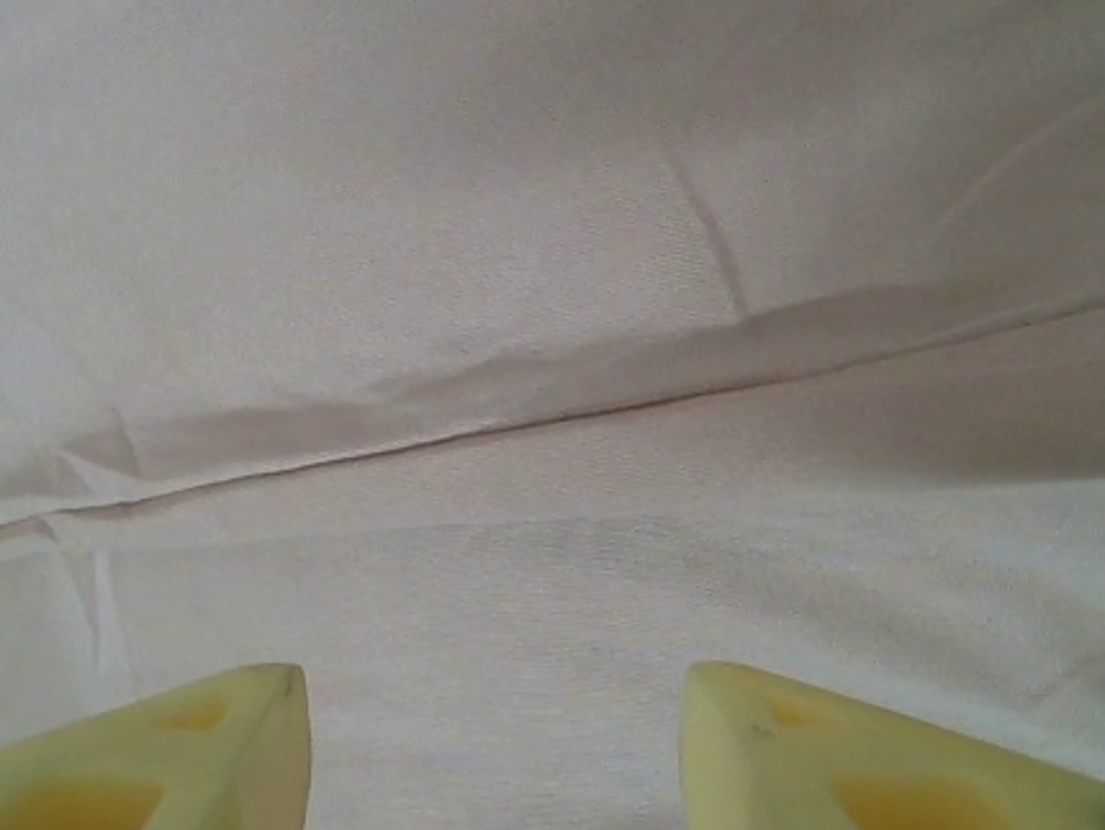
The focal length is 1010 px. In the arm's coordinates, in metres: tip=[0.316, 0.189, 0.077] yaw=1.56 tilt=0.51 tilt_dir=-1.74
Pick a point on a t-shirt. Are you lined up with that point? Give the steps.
T-shirt: at (558, 237)
Going straight down, the gripper lands at: (696, 442)
Gap right in the image ≈ -0.021 m
Gap up in the image ≈ 0.027 m
Image right, in the arm's axes = (cos(yaw), sin(yaw)) = (cos(1.56), sin(1.56)) = (0.011, 1.000)
Image up, in the arm's axes = (-sin(yaw), cos(yaw)) = (-1.000, 0.011)
Move = gap right × image right + gap up × image up = -0.021 × (0.011, 1.000) + 0.027 × (-1.000, 0.011) = (-0.027, -0.021) m
New position = tip + move = (0.316, 0.189) + (-0.027, -0.021) = (0.289, 0.168) m
Length of the move = √((-0.027)² + (-0.021)²) = 0.034 m
Lined up (within 0.02 m)? 0.034 ≥ 0.02, so no
